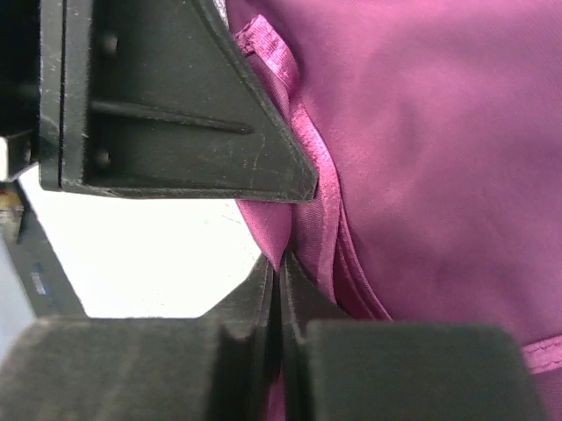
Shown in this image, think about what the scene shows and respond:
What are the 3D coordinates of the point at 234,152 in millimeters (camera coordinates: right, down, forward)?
(-15, -20, 110)

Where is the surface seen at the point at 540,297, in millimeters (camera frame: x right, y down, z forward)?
(75, 24, 99)

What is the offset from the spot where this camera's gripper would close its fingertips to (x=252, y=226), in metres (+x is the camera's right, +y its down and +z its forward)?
(-0.009, -0.015, -0.022)

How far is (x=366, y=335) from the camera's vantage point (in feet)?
0.11

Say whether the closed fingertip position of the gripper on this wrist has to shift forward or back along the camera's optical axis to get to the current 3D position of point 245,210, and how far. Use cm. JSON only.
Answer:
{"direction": "back", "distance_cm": 2.3}

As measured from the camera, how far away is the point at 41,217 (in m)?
0.34

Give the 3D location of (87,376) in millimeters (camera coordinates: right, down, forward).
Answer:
(-17, 15, 31)

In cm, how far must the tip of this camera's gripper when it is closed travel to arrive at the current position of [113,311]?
18.5

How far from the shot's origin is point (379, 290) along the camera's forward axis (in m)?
0.13

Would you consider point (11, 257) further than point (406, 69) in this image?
Yes

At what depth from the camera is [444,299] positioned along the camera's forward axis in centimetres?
11.5

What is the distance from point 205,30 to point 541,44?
3.57 inches

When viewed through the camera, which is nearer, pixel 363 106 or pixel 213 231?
pixel 363 106

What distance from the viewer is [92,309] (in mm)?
291

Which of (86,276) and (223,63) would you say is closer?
(223,63)

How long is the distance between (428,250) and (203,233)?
117 mm

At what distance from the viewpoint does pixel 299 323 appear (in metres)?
0.07

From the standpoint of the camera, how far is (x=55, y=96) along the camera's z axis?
7.9 cm

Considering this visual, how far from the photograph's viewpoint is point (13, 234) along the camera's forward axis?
0.40 metres

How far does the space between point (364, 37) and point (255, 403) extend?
116 millimetres

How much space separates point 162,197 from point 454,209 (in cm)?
9.1

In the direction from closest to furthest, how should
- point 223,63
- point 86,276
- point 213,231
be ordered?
1. point 223,63
2. point 213,231
3. point 86,276

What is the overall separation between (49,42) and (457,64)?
0.357ft

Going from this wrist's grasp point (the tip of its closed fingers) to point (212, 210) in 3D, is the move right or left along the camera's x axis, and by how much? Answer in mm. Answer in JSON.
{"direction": "left", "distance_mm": 34}

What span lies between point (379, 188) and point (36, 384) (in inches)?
4.37

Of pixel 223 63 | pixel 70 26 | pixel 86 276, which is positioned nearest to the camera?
pixel 70 26

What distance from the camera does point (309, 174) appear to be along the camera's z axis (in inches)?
4.77
